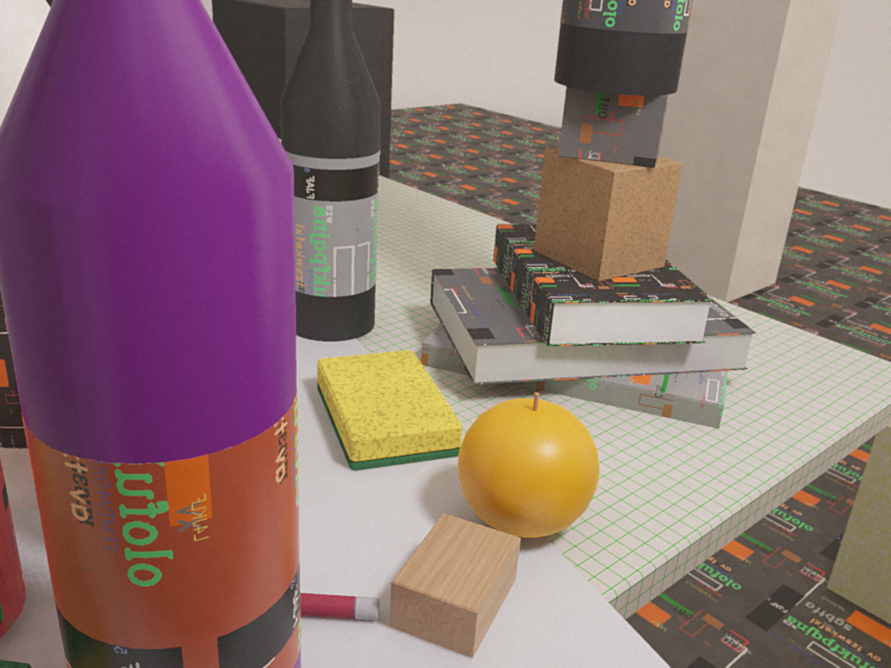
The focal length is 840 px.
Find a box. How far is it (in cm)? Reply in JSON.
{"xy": [606, 214], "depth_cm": 59.4}
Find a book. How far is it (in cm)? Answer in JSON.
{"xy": [596, 303], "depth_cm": 58.2}
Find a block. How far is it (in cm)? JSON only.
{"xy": [454, 584], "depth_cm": 39.2}
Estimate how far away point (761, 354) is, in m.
0.718
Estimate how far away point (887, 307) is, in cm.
311.4
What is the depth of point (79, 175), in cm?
21.4
